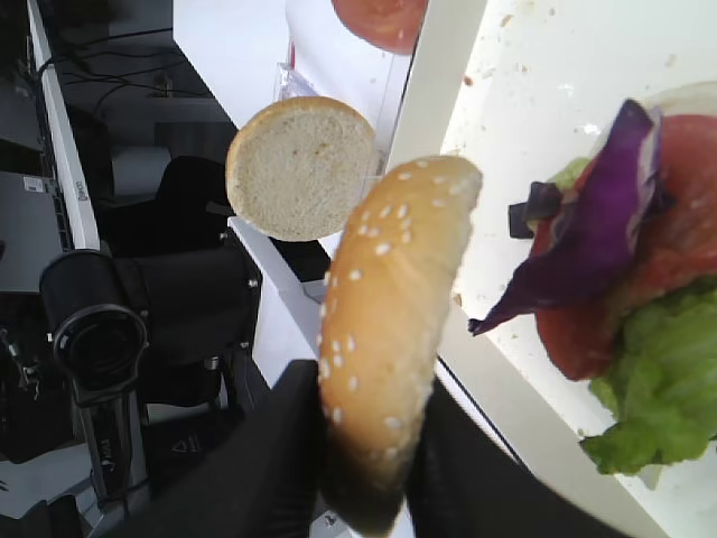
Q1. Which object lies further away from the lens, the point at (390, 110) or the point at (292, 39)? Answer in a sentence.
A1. Of the point at (390, 110) and the point at (292, 39), the one farther from the camera is the point at (292, 39).

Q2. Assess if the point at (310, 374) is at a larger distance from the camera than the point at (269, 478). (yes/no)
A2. Yes

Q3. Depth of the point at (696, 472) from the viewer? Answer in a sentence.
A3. By my estimate, the point at (696, 472) is 0.180 m from the camera.

